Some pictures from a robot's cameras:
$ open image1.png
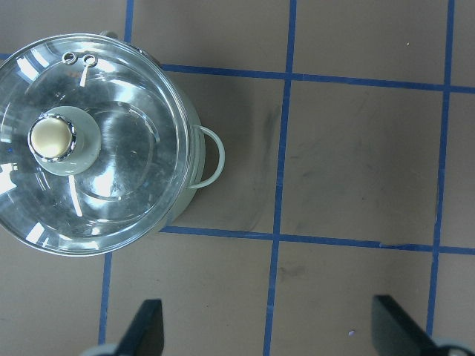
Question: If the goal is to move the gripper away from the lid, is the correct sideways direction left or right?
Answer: Right.

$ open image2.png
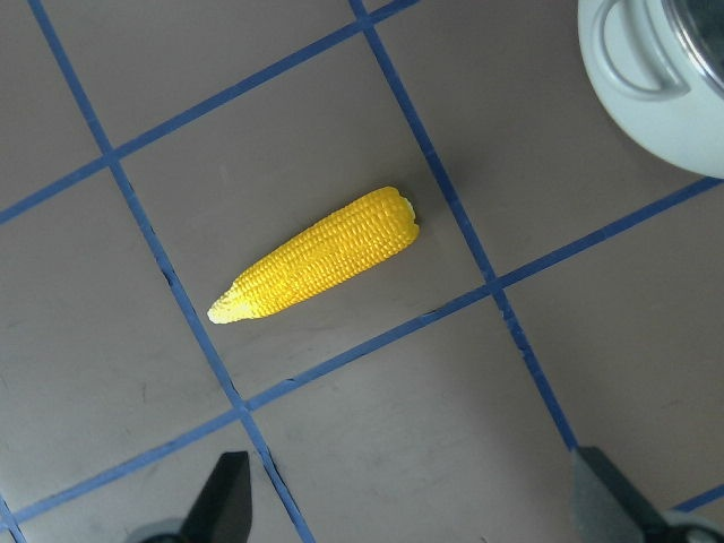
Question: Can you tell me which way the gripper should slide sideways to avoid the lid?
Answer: Left.

